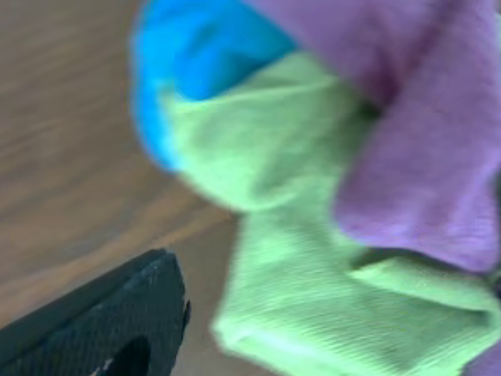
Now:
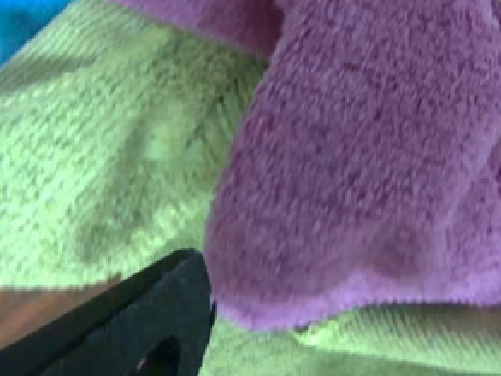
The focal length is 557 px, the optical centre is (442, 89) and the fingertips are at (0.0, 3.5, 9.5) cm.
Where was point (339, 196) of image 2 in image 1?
[420, 171]
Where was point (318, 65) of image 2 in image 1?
[422, 107]
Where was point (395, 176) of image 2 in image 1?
[449, 167]
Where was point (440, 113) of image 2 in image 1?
[476, 142]
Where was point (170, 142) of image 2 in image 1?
[312, 141]
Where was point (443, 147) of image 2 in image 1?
[474, 159]
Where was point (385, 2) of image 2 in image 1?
[459, 84]
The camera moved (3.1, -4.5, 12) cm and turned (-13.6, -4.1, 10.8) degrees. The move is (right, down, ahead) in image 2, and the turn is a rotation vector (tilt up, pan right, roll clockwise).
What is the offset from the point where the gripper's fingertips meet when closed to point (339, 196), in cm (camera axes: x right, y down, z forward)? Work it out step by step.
Same point in image 1: (420, 171)
Lens distortion: small
Without the rotation = (420, 171) rotated by (13.6, 4.1, -10.8) degrees = (463, 38)
Disparity in y = 38 - 196 = -158 px
Pixels from centre = 38 - 89 = -51 px
Depth = (focal length * move down - pixels from centre * move ahead) / disparity = (557 * (-4.5) - (-51) * 12) / (-158) = (-2506.5 - (-612)) / (-158) = -1894.5 / (-158) = 12.0 cm
Right of the camera = (x - centre x) * depth / focal length = (339 - 442) * 12.0 / 557 = -2.2 cm
Down from the camera = (y - centre y) * depth / focal length = (196 - 89) * 12.0 / 557 = 2.3 cm
From the fingertips = (right, down, depth) - fingertips = (-2.2, 2.3, 12.0) - (0.0, 3.5, 9.5) = (-2.2, -1.2, 2.5) cm
If I closed now, would that point be between the fingertips? no
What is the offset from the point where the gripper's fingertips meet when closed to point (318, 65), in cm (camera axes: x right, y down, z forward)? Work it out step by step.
Same point in image 1: (422, 107)
Lens distortion: small
Without the rotation = (422, 107) rotated by (13.6, 4.1, -10.8) degrees = (453, -26)
Disparity in x = 453 - 318 = 135 px
Pixels from centre = 453 - 442 = 11 px
Depth = (focal length * move right - pixels from centre * move ahead) / disparity = (557 * 3.1 - 11 * 12) / 135 = (1726.7 - 132) / 135 = 1594.7 / 135 = 11.8 cm
Right of the camera = (x - centre x) * depth / focal length = (318 - 442) * 11.8 / 557 = -2.6 cm
Down from the camera = (y - centre y) * depth / focal length = (65 - 89) * 11.8 / 557 = -0.5 cm
From the fingertips = (right, down, depth) - fingertips = (-2.6, -0.5, 11.8) - (0.0, 3.5, 9.5) = (-2.6, -4.0, 2.3) cm
If I closed now, would that point be between the fingertips? no
